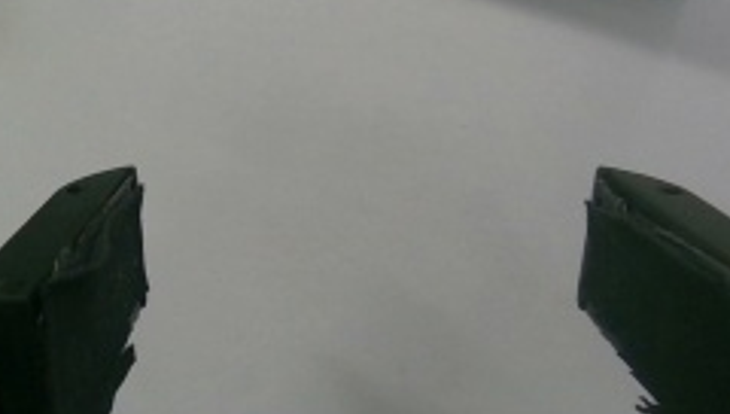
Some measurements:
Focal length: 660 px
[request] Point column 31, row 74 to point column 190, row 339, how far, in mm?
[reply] ~109 millimetres
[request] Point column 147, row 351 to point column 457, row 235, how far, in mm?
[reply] ~83 millimetres
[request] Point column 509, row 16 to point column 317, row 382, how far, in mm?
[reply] ~142 millimetres
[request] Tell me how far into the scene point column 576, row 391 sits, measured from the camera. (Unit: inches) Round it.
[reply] Its depth is about 6 inches.
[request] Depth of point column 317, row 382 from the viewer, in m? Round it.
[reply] That's 0.15 metres.
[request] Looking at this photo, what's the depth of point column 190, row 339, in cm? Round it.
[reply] 16 centimetres, roughly.
